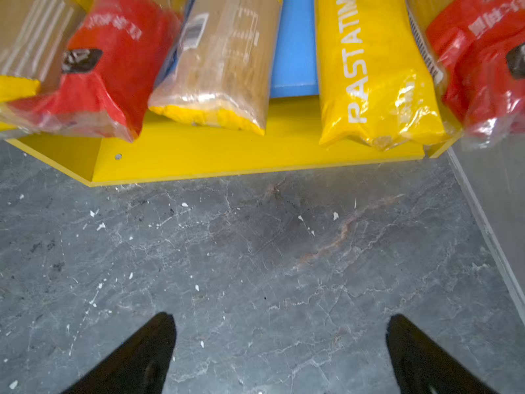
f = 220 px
Find the offset of the red-ended pack near (120, 44) from the fingertip point, expressed in the gripper frame. Answer: 10 centimeters left, then 11 centimeters up, then 11 centimeters forward
Work out how far the gripper fingertips are from the yellow pack near (378, 99). Answer: Around 14 centimeters
